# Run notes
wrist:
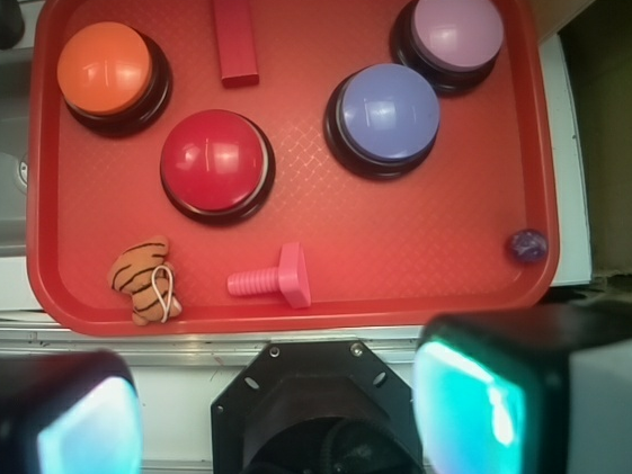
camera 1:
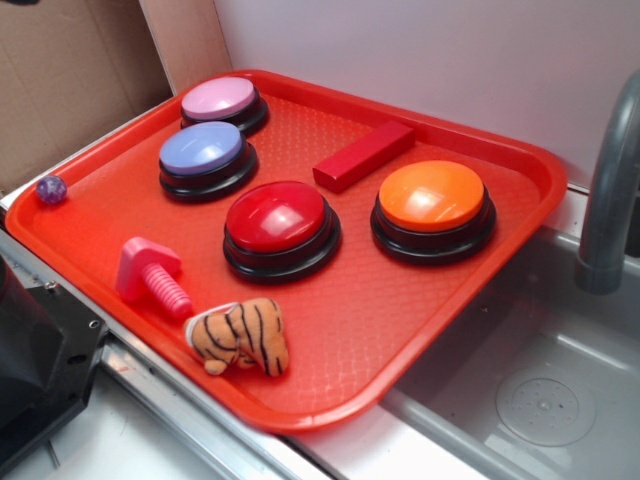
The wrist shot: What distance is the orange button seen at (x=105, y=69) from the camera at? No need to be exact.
26 cm
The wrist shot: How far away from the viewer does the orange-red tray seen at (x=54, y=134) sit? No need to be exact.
28 cm
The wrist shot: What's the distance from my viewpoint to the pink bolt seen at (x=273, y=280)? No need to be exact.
27 cm
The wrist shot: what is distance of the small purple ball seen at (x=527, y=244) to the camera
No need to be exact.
30 cm
